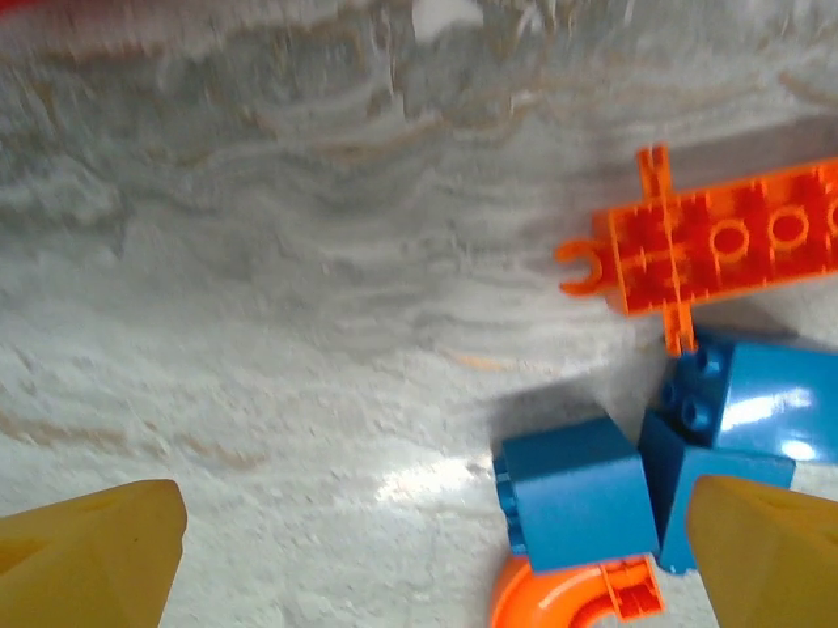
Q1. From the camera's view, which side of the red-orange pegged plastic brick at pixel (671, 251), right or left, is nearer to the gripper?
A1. left

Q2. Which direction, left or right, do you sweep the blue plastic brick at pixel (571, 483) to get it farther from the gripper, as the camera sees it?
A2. right

